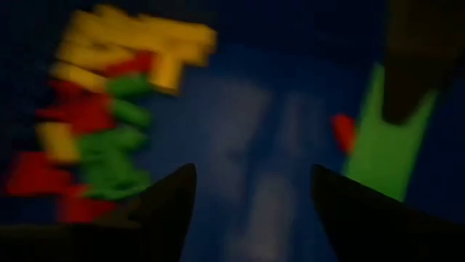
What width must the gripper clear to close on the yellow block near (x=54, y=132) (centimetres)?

About 4.9 cm across.

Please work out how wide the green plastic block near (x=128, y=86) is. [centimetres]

Something like 3.3 cm.

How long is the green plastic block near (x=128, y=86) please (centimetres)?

Best guess, 6.7 cm.

